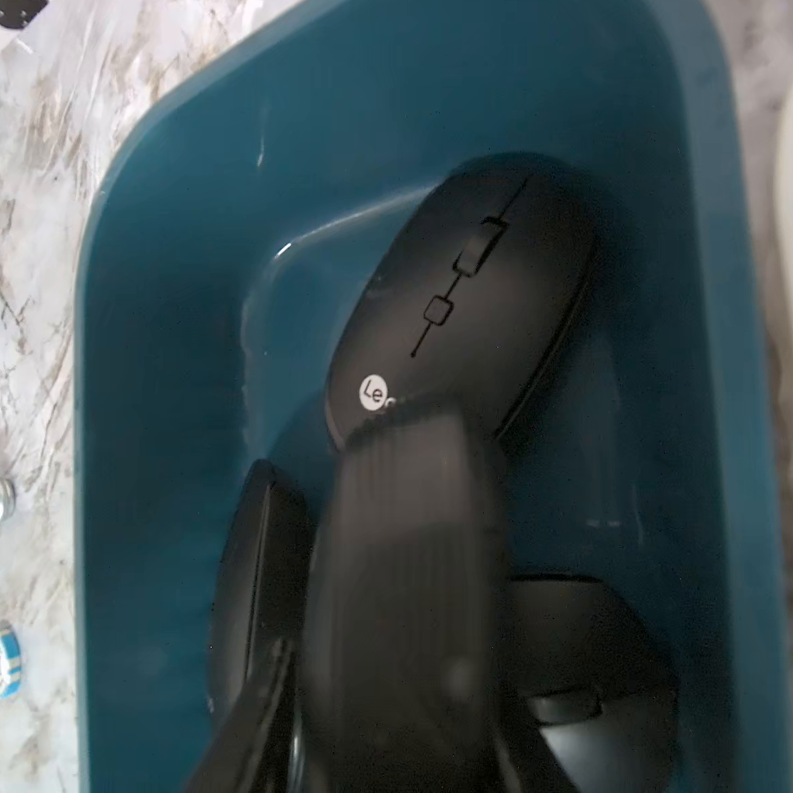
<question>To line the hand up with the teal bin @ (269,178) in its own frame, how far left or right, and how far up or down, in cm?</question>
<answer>3.0 cm to the left / 8.2 cm up.</answer>
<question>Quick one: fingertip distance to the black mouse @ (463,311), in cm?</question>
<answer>Approximately 7.9 cm.</answer>
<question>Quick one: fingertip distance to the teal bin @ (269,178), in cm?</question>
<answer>Approximately 12.6 cm.</answer>
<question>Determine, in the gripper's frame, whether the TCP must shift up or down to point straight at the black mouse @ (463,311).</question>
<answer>Up.</answer>
